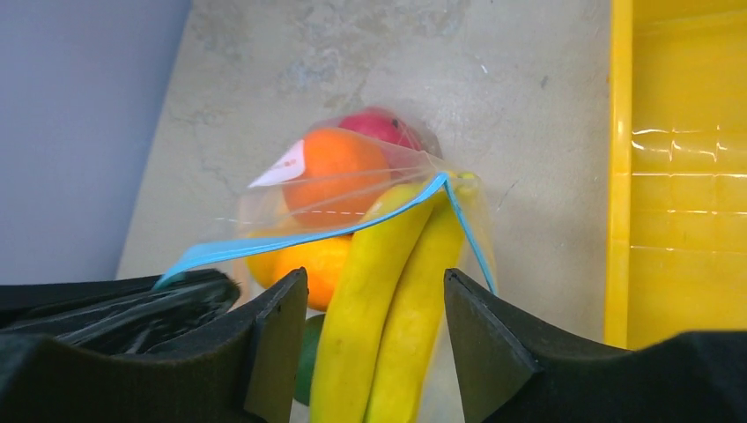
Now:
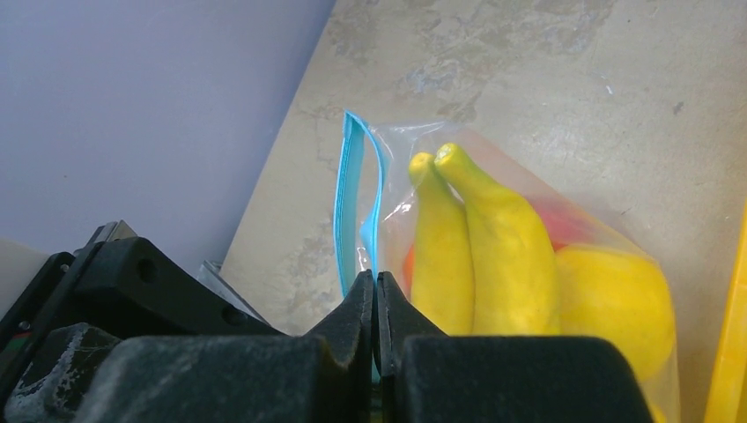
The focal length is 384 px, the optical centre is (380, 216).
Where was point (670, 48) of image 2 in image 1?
[530, 25]
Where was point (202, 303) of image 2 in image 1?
moved
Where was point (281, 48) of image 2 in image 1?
[138, 47]
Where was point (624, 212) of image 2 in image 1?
[513, 185]
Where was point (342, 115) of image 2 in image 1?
[222, 119]
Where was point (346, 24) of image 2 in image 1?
[211, 16]
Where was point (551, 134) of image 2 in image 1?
[438, 117]
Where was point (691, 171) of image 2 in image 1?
[563, 139]
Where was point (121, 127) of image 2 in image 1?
out of view
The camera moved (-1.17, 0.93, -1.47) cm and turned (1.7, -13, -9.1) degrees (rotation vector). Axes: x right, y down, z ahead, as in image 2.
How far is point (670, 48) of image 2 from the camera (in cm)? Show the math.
In image 1: (530, 25)
Lens distortion: small
Without the rotation = (530, 25) rotated by (-1.7, 13, 9.1) degrees = (672, 51)
Disparity in y = 51 - 48 = 3 px, too small to triangulate
Estimated depth ≈ 30.7 cm
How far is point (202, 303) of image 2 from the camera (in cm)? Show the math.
In image 1: it moved, so can't triangulate
Estimated depth ≈ 12.7 cm
